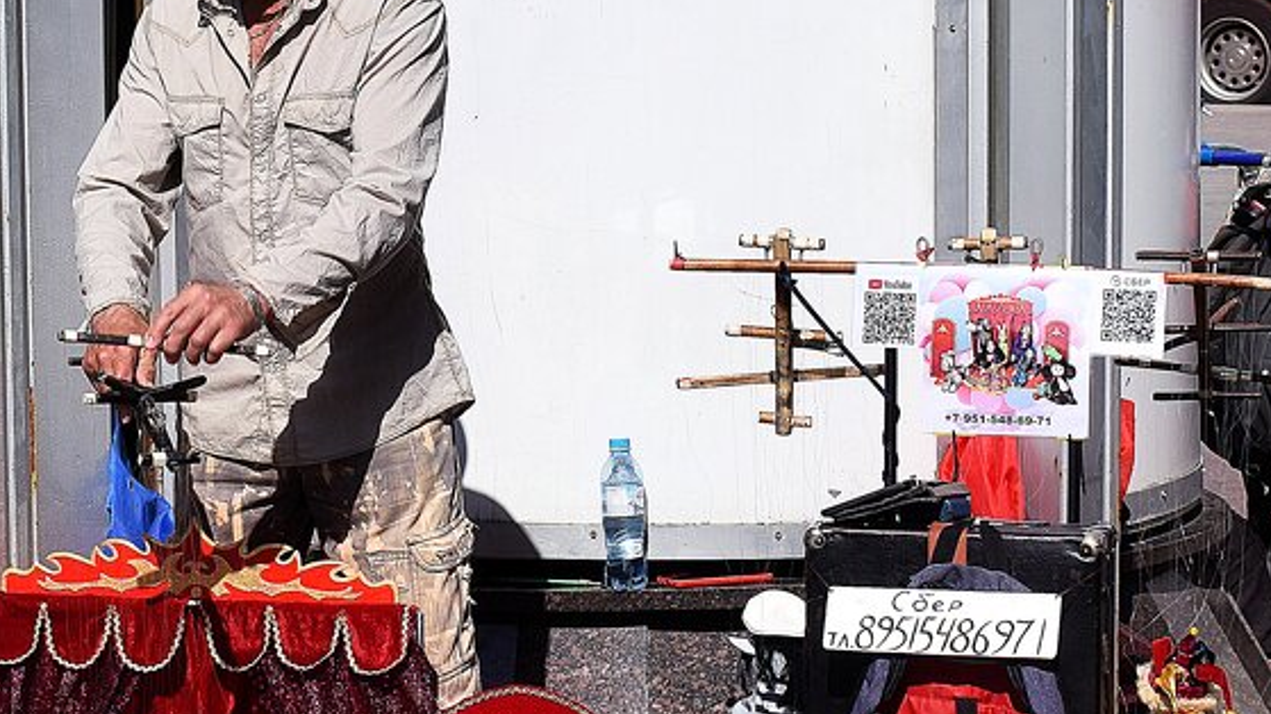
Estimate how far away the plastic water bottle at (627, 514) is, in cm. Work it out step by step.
Edges: (622, 437), (627, 591)
True size: about 30.4 cm
Size in the image = sqrt((627 - 622)^2 + (591 - 437)^2) = 154 px
Focal length: about 3360 px
Depth = focal length * true size / size in the image = 3360 * 30.4 / 154 = 663.3 cm
